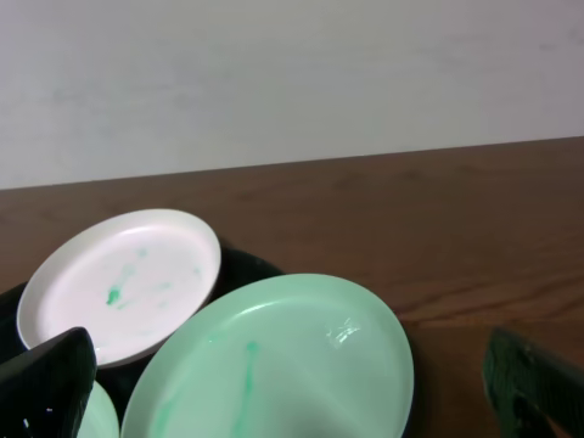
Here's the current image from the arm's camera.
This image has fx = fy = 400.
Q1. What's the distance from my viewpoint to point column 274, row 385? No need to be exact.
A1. 26 centimeters

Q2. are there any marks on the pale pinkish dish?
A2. yes, it has a few green smudges on it.

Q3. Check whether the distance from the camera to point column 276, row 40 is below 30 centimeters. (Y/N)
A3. N

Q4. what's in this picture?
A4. a pale pinkish-white plate and some light green ones sit with something black on a brown wooden surface, with dark gripper fingers at the edges and a plain pale wall behind.

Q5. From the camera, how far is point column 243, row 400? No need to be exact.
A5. 26 centimeters

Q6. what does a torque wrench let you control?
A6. how tightly a bolt is turned

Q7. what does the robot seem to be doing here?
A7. probably handling dishes

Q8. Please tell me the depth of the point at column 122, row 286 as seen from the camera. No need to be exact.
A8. 37 centimeters

